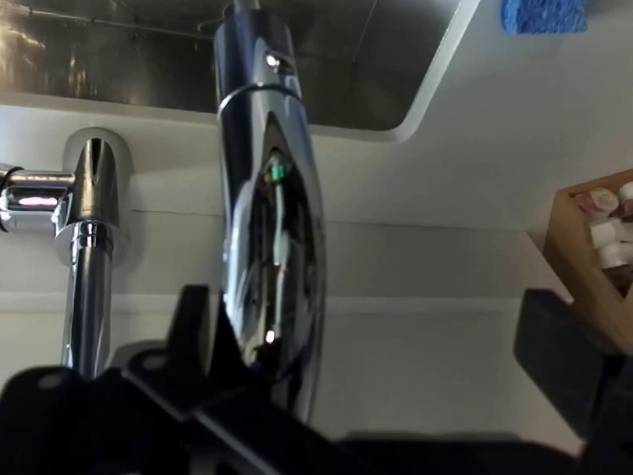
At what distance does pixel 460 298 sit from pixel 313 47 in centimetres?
30.6

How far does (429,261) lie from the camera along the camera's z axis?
596 mm

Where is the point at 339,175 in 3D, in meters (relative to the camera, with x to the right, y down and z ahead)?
(0.020, -0.059, 0.548)

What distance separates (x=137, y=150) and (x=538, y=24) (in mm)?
329

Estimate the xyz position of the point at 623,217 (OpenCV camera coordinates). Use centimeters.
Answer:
(32.2, -2.1, 64.6)

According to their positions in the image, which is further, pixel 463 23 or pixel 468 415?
pixel 468 415

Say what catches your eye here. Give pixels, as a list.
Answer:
- tap (272, 223)

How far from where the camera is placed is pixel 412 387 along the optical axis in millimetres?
508

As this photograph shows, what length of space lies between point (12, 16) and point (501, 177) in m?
0.50

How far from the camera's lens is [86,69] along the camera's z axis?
500mm

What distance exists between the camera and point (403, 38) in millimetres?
578

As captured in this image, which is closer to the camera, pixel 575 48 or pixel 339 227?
pixel 575 48

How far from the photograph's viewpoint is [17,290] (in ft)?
1.36

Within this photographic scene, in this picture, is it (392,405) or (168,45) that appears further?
(168,45)

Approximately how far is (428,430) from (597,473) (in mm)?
424

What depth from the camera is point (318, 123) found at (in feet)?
1.76

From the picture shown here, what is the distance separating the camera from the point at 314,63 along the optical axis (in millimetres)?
628

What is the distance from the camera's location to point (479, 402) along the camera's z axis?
0.52 m
